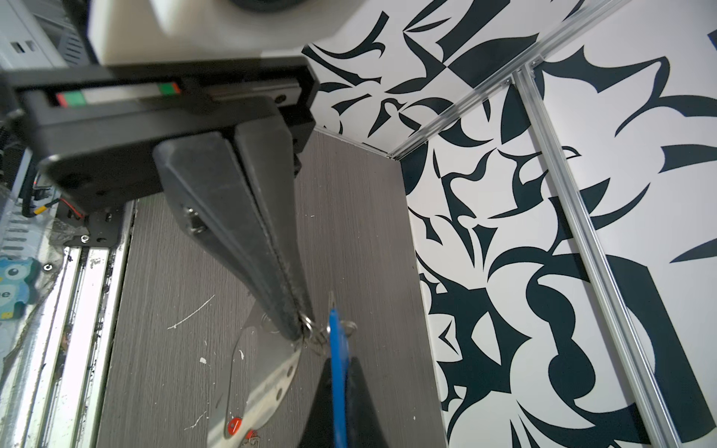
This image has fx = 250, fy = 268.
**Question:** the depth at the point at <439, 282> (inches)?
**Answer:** 30.2 inches

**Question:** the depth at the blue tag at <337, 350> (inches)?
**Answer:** 3.1 inches

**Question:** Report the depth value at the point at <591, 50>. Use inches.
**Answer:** 21.2 inches

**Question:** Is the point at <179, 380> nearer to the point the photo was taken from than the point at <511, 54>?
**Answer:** yes

